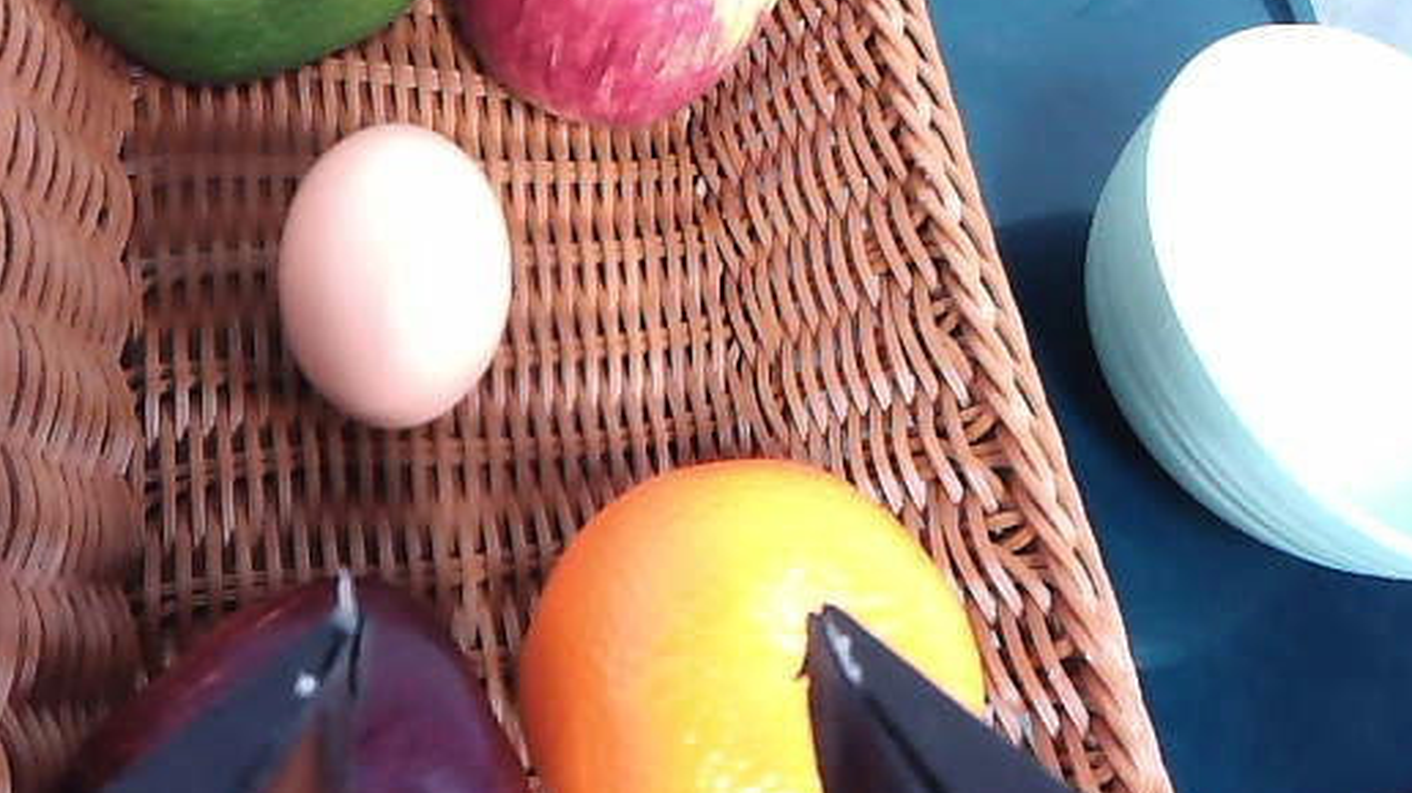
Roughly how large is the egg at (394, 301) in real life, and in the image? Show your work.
Real span ≈ 5.7 cm
Opposite edges: (394, 124), (394, 427)
Apparent span = 427 - 124 = 303 px
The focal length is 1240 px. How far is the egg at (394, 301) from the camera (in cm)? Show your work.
Distance from the camera = focal length × real span / apparent span = 1240 × 5.7 / 303 = 23.3 cm
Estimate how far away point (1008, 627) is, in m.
0.229
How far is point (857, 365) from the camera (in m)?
0.260
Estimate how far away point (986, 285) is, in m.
0.246
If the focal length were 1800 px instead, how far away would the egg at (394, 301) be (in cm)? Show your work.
Distance from the camera = focal length × real span / apparent span = 1800 × 5.7 / 303 = 33.9 cm
